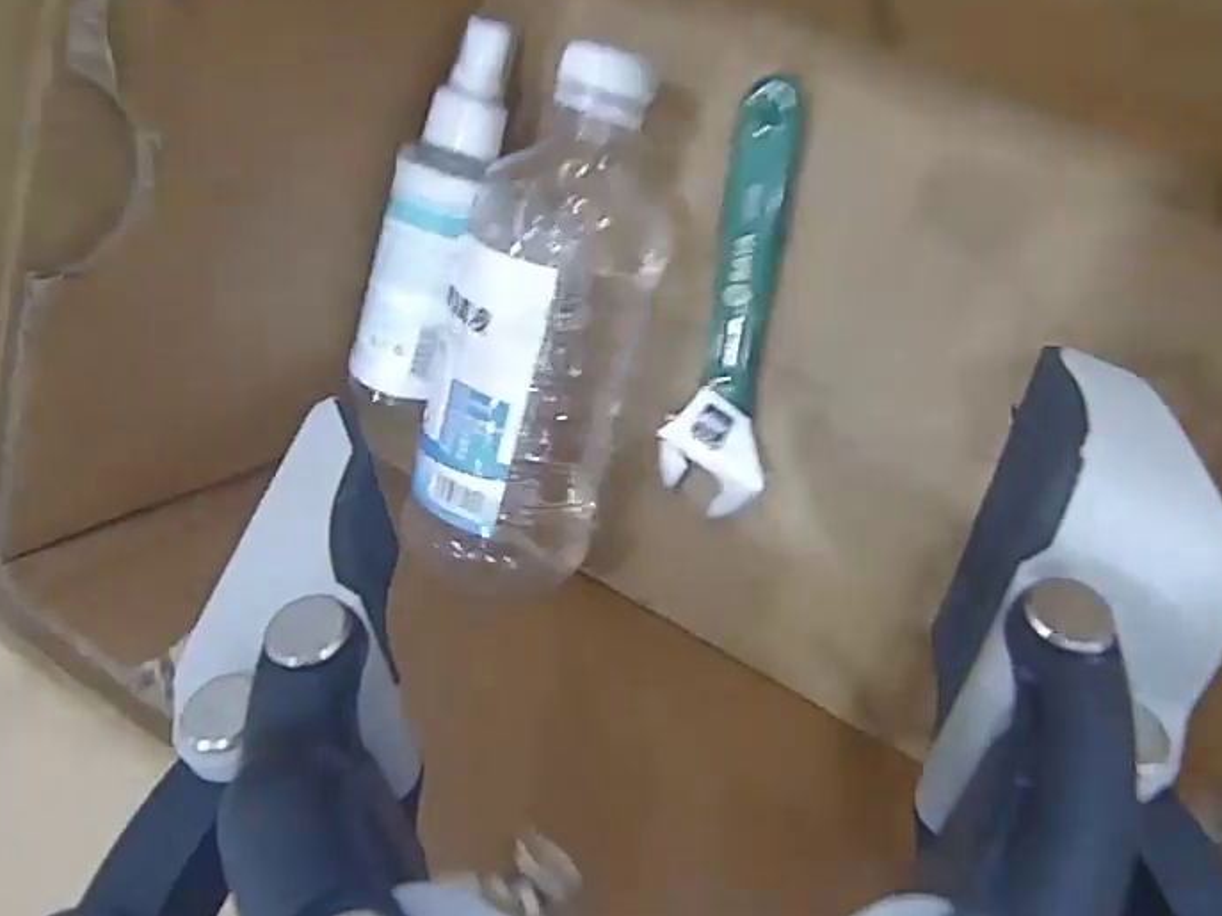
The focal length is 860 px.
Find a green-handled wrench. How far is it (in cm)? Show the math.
Location: (712, 436)
Edge pixels: (709, 473), (753, 88)
Apparent size = √((753 − 709)² + (473 − 88)²) = 388 px
Physical size ≈ 13.3 cm
Depth = focal length × physical size ÷ apparent size = 860 × 13.3 ÷ 388 = 29.5 cm
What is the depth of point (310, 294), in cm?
29.3
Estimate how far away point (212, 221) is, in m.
0.241
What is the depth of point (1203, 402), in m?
0.256
